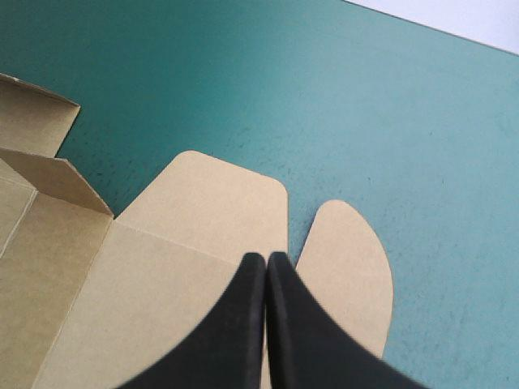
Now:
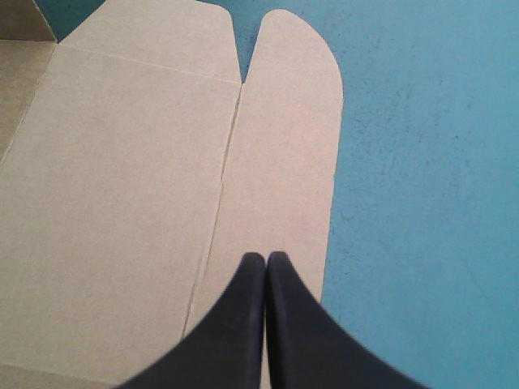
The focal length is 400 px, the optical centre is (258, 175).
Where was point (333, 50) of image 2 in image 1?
[388, 250]
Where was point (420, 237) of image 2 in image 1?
out of view
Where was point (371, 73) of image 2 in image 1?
[426, 285]
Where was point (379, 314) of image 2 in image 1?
out of view
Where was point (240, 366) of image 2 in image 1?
on the gripper
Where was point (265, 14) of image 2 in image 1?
[322, 200]
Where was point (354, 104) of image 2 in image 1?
[402, 322]
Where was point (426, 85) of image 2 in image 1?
[483, 309]
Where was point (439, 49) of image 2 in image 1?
[505, 264]
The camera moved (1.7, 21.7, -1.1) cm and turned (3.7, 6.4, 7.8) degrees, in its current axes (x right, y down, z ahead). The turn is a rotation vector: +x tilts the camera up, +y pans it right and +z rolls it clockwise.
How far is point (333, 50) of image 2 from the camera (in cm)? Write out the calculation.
Match in image 1: (388, 250)
Lens distortion: small
With the camera's turn undone = (388, 250) rotated by (-3.7, -6.4, -7.8) degrees = (352, 259)
Disparity in y = 259 − 50 = 209 px
Pixels from centre = 259 − 175 = 84 px
Depth = (focal length × move down − pixels from centre × move ahead) / disparity = (400 × 21.7 − 84 × (-1.1)) / 209 = (8680 − (-92.4)) / 209 = 8772.4 / 209 = 42.0 cm
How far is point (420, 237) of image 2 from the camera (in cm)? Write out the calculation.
Match in image 1: out of view, so can't triangulate
Depth ≈ 34.6 cm
